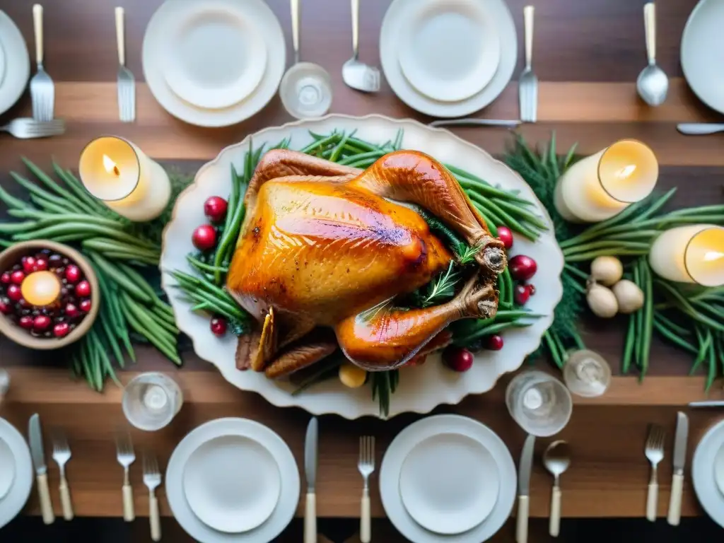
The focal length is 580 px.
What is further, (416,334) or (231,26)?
(231,26)

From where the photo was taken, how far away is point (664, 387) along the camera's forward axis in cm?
155

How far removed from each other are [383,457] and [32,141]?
1.26m

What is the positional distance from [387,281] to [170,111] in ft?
2.48

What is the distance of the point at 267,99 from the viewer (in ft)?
4.82

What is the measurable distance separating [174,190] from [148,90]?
0.96 feet

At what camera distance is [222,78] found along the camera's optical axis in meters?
1.49

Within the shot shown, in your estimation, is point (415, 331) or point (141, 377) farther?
point (141, 377)

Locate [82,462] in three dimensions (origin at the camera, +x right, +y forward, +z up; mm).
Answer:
(-742, 1528, -506)

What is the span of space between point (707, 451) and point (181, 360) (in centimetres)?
140

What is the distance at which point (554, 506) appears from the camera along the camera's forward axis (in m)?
1.51

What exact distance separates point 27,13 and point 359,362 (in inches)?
51.1

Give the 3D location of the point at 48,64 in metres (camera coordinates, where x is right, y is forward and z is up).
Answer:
(-0.84, 1.54, 0.55)

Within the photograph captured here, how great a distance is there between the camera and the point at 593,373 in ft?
4.78

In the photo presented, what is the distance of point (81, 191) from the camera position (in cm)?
150

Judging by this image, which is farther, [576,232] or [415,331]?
[576,232]

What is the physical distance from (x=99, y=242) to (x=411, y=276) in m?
0.82

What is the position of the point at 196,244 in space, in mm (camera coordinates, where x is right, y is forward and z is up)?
(-397, 1387, 66)

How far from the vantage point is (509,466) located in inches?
58.6

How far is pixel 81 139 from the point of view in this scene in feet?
5.06

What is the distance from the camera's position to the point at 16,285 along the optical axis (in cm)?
137
